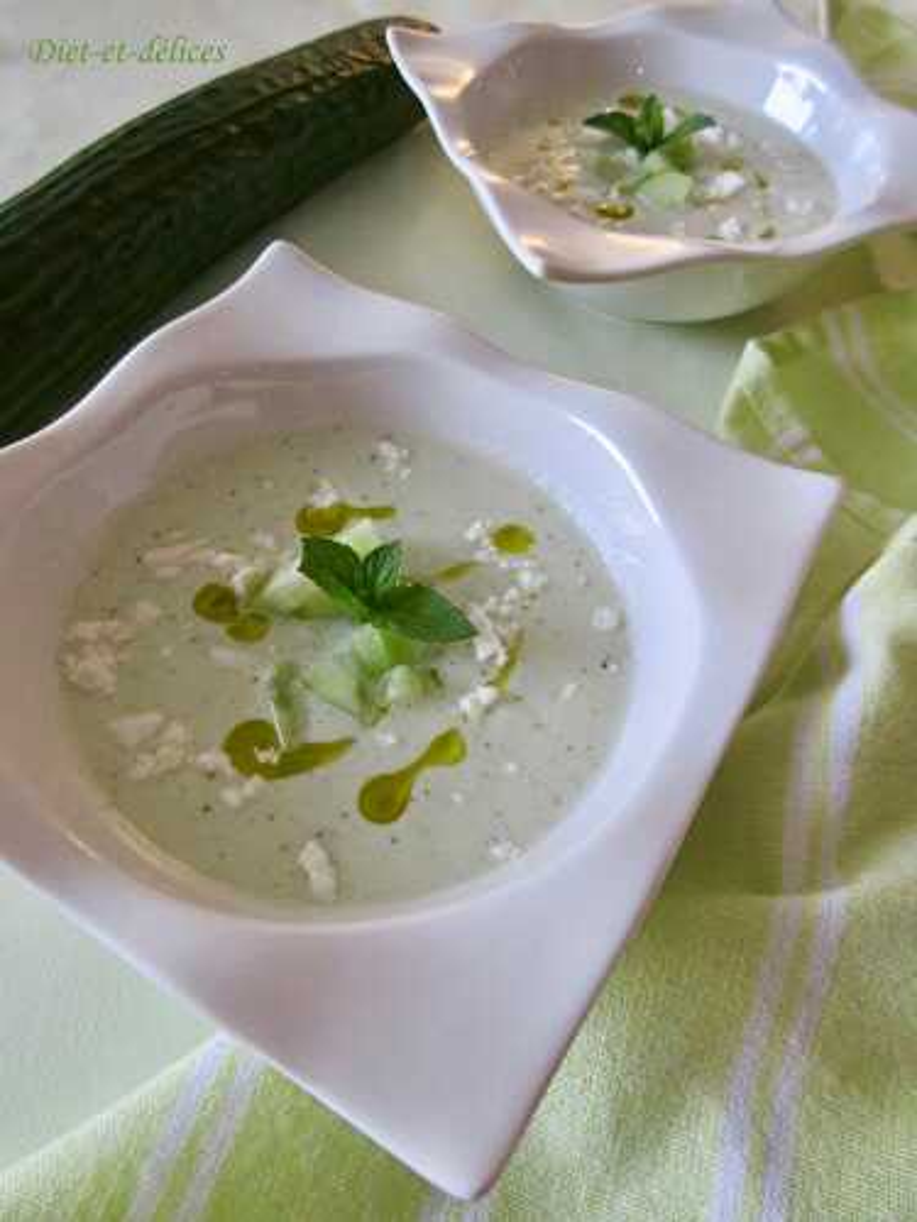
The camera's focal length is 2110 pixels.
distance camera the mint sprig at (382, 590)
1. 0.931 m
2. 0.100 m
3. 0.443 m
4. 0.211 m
3. 0.443 m

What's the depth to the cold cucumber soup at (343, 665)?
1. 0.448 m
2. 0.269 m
1. 0.448 m

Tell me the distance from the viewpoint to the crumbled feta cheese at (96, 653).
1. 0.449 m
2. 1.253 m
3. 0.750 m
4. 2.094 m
1. 0.449 m

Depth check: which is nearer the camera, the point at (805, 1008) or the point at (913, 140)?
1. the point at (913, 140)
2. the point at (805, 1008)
2. the point at (805, 1008)

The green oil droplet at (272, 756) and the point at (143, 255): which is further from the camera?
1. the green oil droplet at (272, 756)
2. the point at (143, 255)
2. the point at (143, 255)

